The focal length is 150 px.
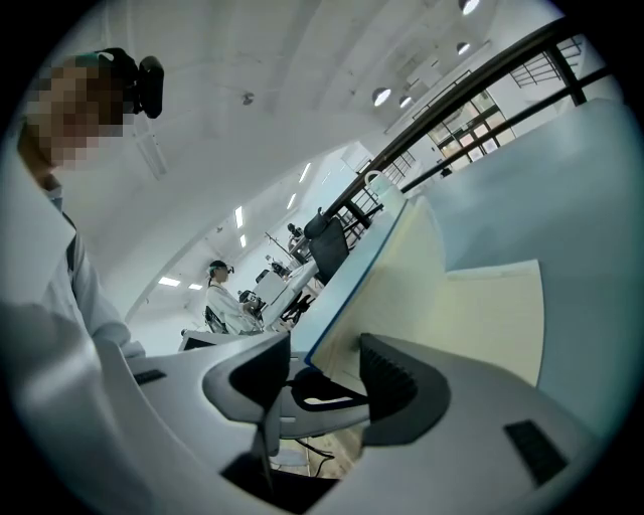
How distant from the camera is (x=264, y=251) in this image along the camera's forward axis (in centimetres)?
579.2

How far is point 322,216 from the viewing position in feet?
3.619

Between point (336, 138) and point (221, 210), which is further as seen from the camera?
point (336, 138)

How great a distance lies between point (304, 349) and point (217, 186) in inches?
107.42

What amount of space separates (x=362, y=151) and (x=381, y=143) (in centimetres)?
101.1

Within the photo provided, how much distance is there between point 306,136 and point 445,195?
3764mm

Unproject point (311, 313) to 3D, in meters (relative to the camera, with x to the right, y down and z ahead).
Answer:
(-0.051, 0.211, 0.560)

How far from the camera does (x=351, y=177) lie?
4947mm

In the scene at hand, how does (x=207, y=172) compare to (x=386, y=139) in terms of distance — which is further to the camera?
(x=386, y=139)

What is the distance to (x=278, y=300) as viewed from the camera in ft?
4.747

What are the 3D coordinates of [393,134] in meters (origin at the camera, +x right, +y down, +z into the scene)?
(2.696, -4.851, 4.638)

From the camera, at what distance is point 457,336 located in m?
0.144

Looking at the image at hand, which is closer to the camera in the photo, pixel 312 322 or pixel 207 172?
pixel 312 322

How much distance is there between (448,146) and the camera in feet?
13.684

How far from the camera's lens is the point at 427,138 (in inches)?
169.16

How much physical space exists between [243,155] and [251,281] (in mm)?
4445

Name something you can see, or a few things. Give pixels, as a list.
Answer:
- cream page (483,311)
- person (220,296)

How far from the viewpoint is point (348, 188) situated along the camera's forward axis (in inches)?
36.53
